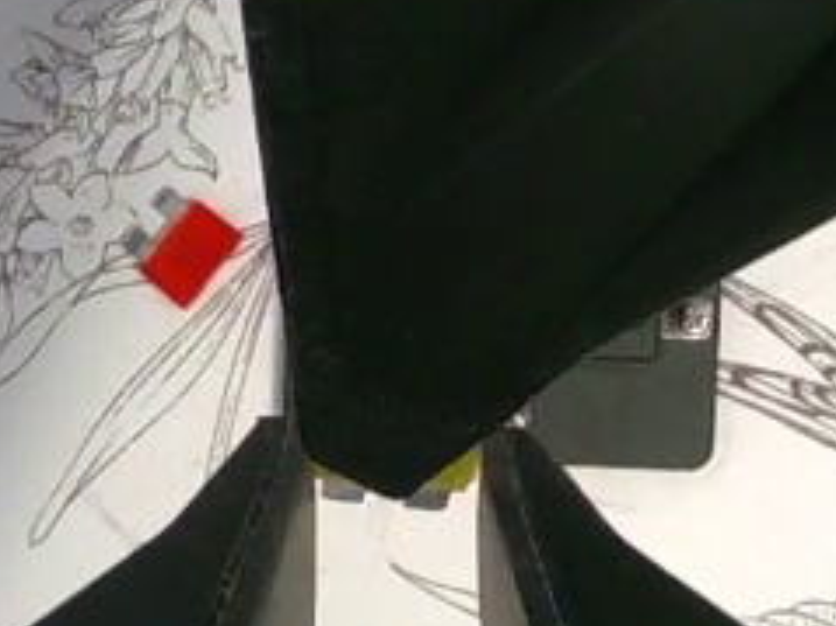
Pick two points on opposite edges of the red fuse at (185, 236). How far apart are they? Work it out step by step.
Actual size ≈ 1.8 cm
Opposite edges: (150, 279), (208, 208)
Size in the image = √((208 - 150)² + (279 - 208)²) = 92 px
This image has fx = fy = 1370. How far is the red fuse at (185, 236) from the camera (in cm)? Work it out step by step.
Depth = focal length × actual size / size in the image = 1370 × 1.8 / 92 = 26.8 cm
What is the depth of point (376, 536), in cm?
27.6
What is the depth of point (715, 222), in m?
0.111
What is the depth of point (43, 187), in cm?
27.1
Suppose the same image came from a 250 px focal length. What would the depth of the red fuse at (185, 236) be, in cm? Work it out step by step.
Depth = focal length × actual size / size in the image = 250 × 1.8 / 92 = 4.9 cm
